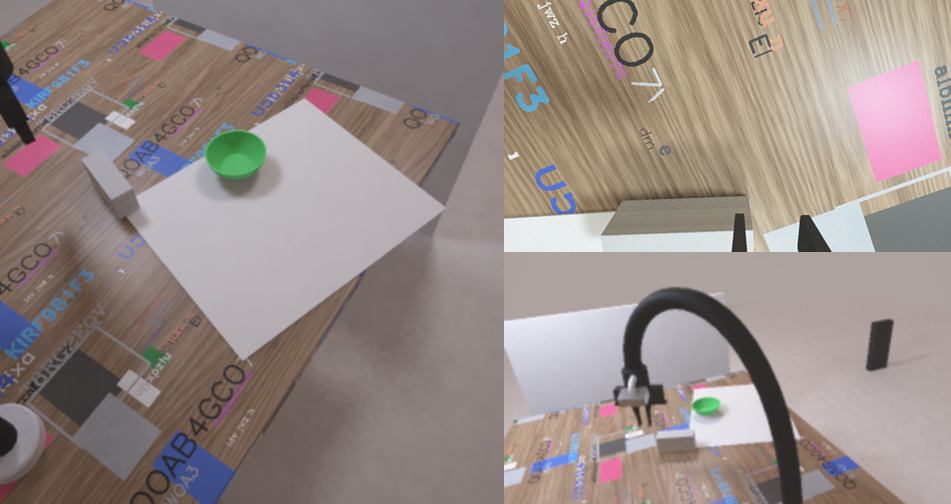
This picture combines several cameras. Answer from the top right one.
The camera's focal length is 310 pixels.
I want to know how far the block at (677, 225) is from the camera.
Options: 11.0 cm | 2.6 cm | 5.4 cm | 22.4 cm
22.4 cm
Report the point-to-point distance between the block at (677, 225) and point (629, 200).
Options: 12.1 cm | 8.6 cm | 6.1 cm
6.1 cm
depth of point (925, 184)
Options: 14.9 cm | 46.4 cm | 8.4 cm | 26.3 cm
26.3 cm
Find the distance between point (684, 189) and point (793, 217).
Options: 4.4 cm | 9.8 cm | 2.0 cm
9.8 cm
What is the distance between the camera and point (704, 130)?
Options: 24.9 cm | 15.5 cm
24.9 cm
